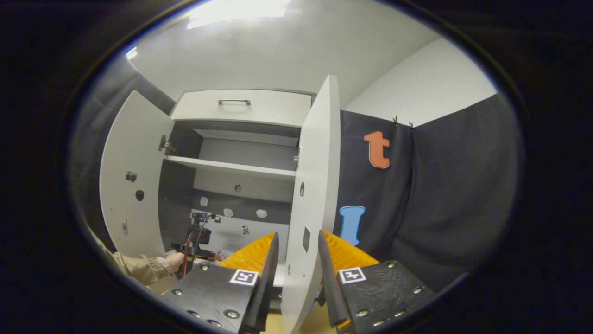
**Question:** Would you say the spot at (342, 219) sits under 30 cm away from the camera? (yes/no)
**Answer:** no

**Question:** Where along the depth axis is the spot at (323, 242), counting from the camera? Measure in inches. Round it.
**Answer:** The camera is 5 in from the spot at (323, 242).

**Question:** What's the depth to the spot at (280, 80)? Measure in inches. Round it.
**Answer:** I'd say 68 in.

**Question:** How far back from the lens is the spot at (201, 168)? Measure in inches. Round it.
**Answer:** Looks like 23 in.

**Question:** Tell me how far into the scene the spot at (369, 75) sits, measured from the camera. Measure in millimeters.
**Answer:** It's about 1403 mm away.

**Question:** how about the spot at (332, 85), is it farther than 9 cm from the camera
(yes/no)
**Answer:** yes

